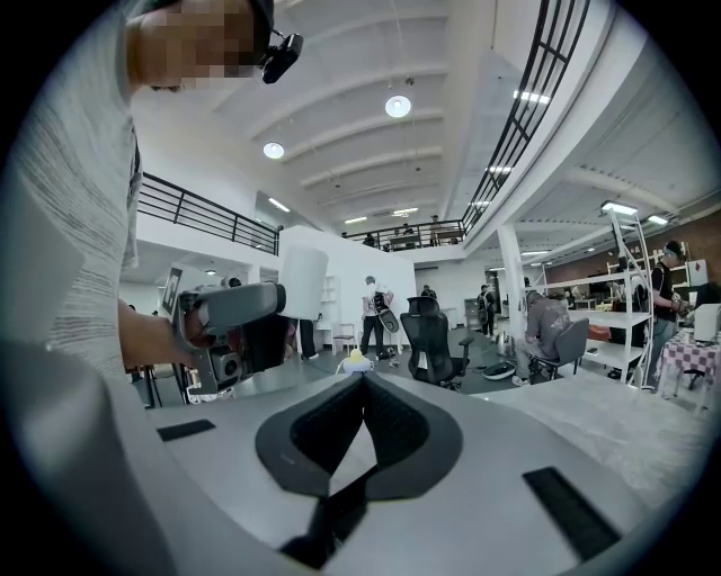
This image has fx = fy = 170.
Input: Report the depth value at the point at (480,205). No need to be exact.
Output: 334 centimeters.
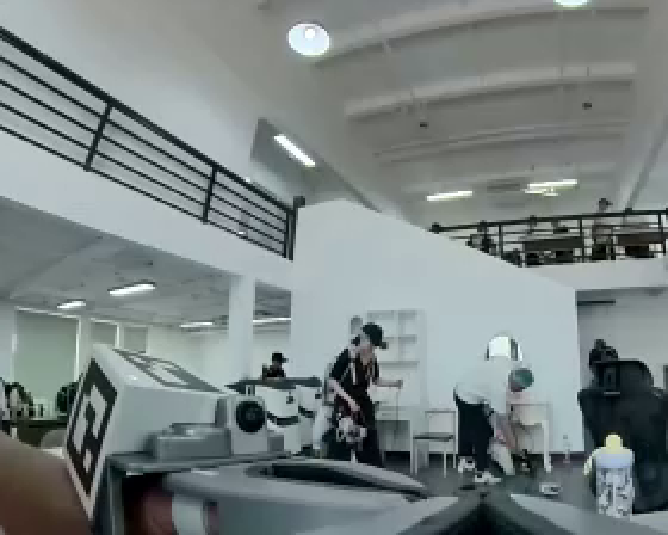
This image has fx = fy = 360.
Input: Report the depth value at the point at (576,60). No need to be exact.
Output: 421 centimeters.
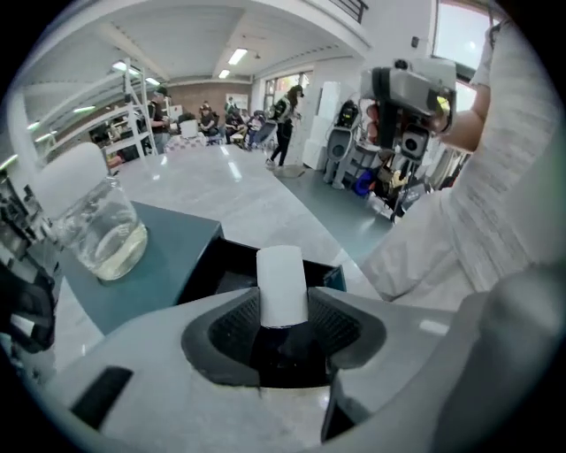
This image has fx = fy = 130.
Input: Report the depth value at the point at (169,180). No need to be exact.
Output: 37 centimeters.
